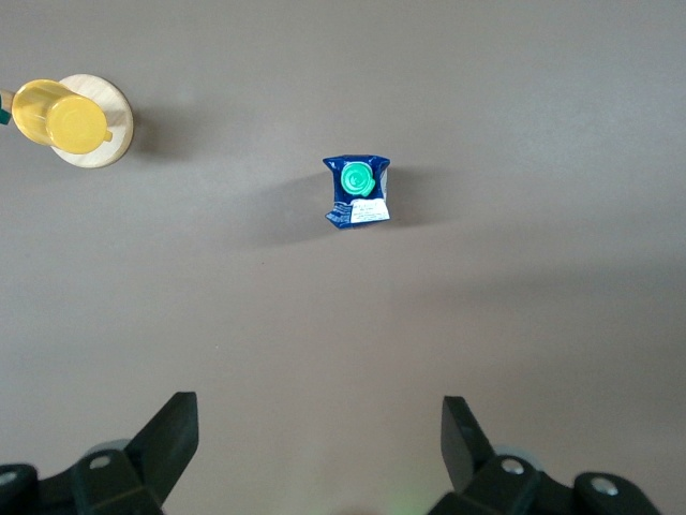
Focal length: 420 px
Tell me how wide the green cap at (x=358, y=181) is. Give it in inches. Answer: 1.3 inches
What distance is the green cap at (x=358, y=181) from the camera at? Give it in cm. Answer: 41.2 centimetres
